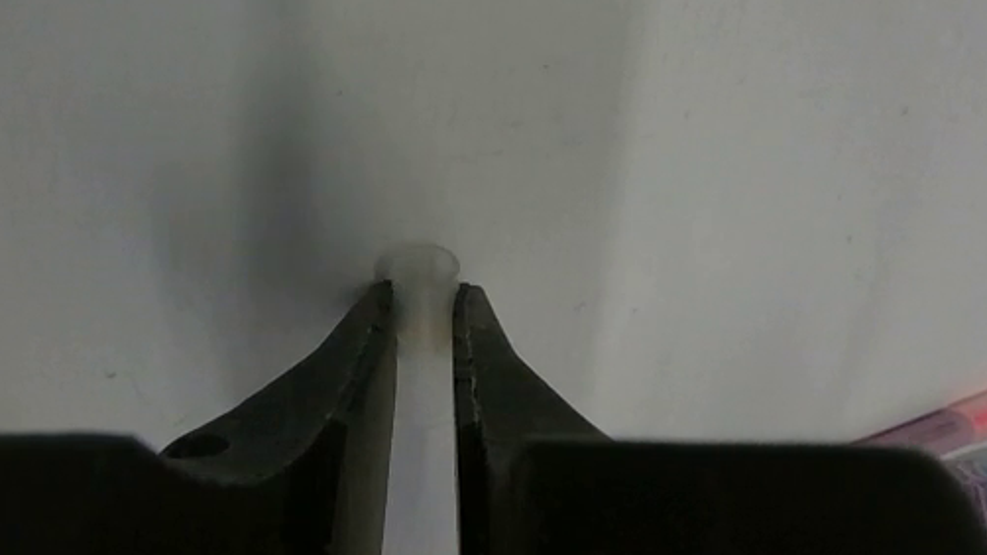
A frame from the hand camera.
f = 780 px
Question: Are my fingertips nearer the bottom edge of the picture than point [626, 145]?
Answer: yes

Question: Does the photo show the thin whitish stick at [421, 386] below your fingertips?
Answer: yes

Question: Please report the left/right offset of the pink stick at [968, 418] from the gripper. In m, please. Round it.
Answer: right 0.17 metres

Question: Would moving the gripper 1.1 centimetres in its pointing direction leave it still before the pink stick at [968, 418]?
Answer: yes

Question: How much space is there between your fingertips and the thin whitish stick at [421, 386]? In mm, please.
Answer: 28 millimetres

